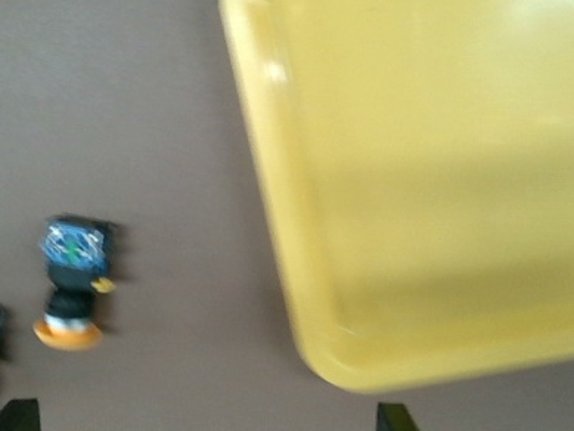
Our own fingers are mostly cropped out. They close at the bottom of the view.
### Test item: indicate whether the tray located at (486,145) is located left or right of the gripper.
Right

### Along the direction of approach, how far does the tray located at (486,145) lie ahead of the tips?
Around 0.18 metres

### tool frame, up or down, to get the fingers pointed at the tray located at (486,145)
Up

